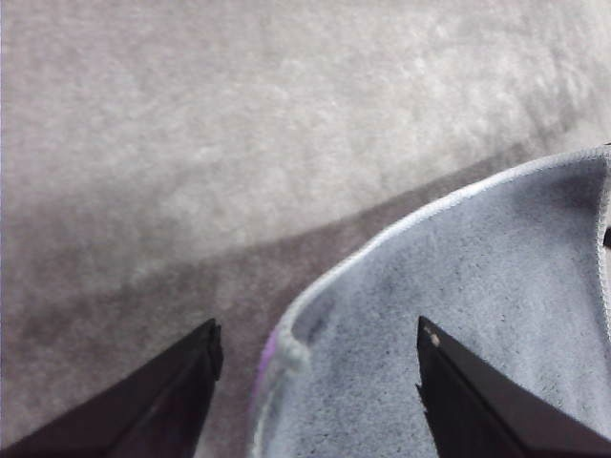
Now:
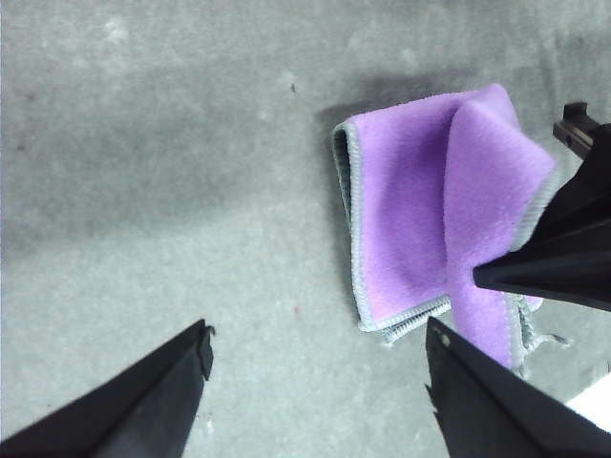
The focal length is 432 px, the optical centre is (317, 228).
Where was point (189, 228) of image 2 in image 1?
out of view
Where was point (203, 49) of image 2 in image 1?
out of view
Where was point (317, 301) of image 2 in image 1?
out of view
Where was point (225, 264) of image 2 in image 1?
out of view
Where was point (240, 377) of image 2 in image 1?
out of view
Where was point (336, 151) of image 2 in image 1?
out of view
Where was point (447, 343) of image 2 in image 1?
on the gripper
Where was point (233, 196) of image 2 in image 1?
out of view
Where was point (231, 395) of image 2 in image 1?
out of view
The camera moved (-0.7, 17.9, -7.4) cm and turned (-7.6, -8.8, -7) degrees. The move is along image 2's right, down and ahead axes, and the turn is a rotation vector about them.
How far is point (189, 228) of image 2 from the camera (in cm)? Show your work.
In image 1: out of view, so can't triangulate
Depth by eye ≈ 20.3 cm
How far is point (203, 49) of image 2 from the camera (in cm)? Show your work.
In image 1: out of view, so can't triangulate
Depth by eye ≈ 19.8 cm
